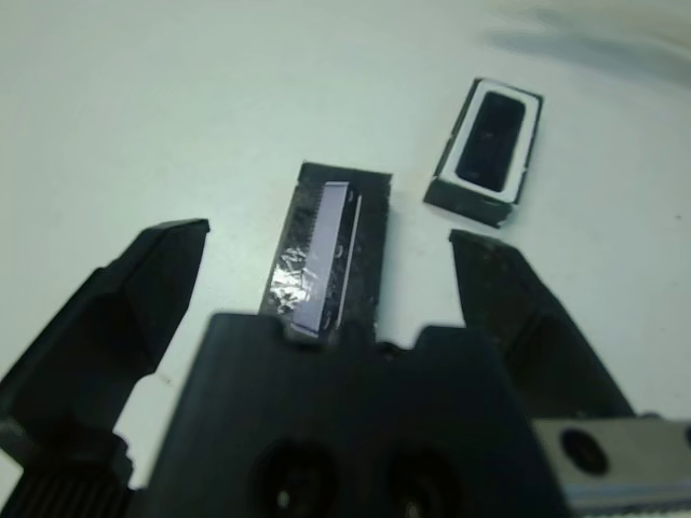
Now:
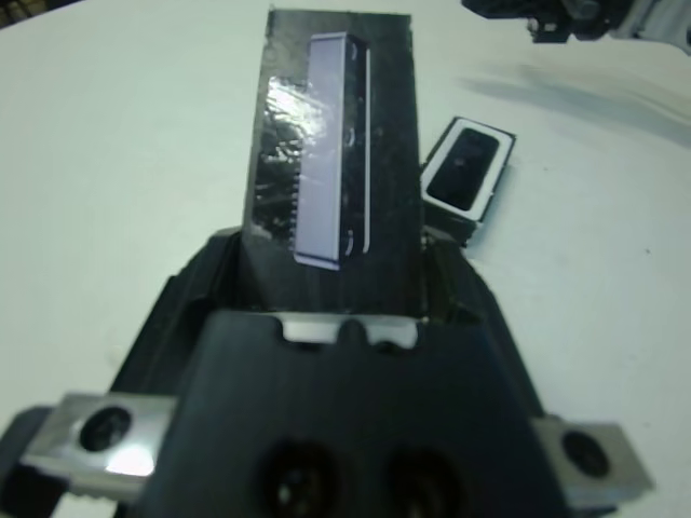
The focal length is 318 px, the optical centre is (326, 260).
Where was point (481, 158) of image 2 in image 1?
[508, 126]
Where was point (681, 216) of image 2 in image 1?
out of view
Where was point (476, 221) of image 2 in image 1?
[511, 203]
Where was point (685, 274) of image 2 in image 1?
out of view
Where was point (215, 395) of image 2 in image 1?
on the gripper
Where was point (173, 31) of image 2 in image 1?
out of view
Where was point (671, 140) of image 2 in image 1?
out of view
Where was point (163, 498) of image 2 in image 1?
on the gripper
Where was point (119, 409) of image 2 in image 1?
on the gripper
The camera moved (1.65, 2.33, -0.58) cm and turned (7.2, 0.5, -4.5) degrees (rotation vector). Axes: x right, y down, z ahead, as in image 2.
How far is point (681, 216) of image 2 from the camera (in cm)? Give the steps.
Match in image 1: out of view, so can't triangulate
Estimated depth ≈ 25.6 cm
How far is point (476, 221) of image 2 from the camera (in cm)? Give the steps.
Match in image 1: (511, 203)
Lens distortion: small
Corrected for the turn = (511, 203) rotated by (-7.2, -0.5, 4.5) degrees = (507, 258)
Parallax in y = 258 - 221 = 37 px
Pixels from centre = 258 - 260 = -2 px
Depth = (focal length · move down - pixels from centre · move ahead) / parallax = (318 · 2.33 - (-2) · (-0.58)) / 37 = (740.94 - 1.16) / 37 = 739.78 / 37 = 20.0 cm
